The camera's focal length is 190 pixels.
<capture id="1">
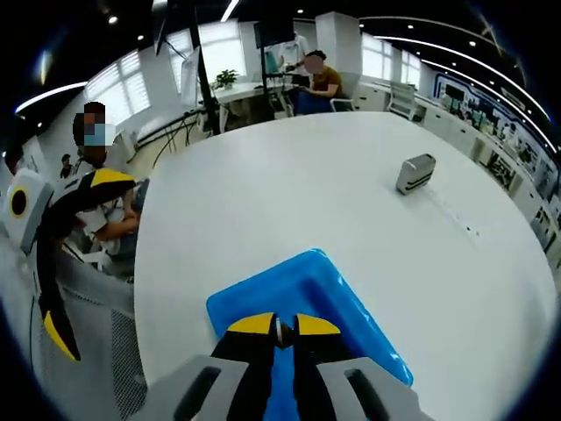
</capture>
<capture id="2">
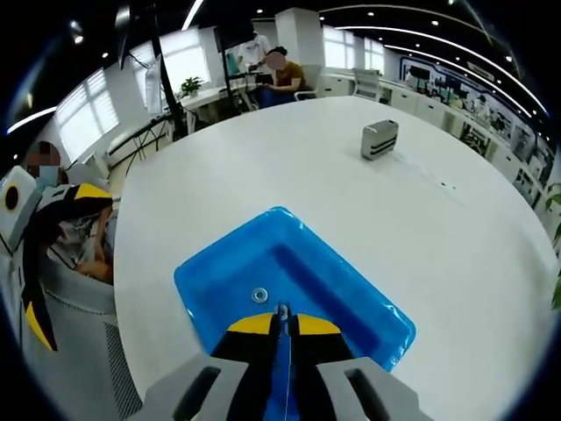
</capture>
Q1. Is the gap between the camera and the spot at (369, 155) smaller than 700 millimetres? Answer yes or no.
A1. yes

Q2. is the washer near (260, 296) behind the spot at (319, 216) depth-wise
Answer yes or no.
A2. no

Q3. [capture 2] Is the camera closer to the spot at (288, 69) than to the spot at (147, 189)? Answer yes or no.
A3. no

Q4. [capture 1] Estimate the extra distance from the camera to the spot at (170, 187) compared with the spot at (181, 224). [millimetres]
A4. 83 millimetres

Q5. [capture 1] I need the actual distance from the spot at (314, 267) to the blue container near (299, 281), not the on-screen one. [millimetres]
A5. 28 millimetres

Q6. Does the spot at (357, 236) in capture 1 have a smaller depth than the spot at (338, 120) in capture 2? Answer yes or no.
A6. yes

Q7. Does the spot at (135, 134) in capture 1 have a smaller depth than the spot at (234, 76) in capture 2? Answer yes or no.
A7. no

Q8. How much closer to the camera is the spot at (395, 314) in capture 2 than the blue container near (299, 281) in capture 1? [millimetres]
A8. 97 millimetres

